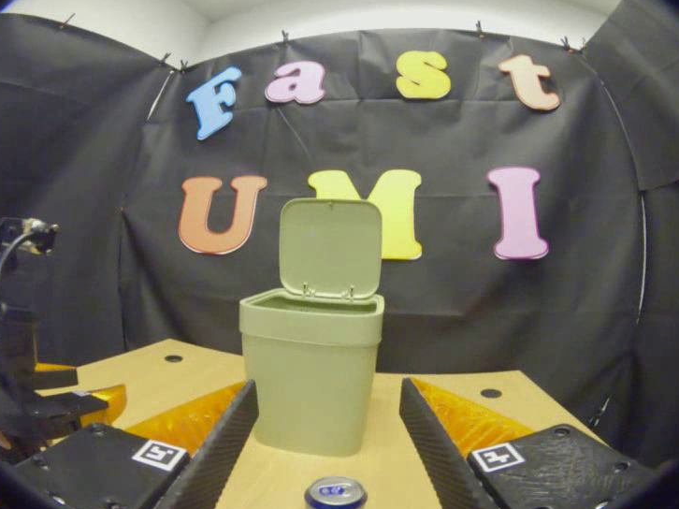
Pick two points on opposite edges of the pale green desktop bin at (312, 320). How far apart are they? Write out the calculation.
True size ≈ 19.3 cm
Opposite edges: (239, 319), (381, 330)
Apparent size = √((381 - 239)² + (330 - 319)²) = 142 px
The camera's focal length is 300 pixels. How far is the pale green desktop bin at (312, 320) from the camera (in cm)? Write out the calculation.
Distance from the camera = focal length × true size / apparent size = 300 × 19.3 / 142 = 40.8 cm
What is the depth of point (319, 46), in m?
0.93
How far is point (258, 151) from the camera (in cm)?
96.3
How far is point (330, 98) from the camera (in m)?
0.92
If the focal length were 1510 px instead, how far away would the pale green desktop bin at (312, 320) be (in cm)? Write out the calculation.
Distance from the camera = focal length × true size / apparent size = 1510 × 19.3 / 142 = 205.2 cm
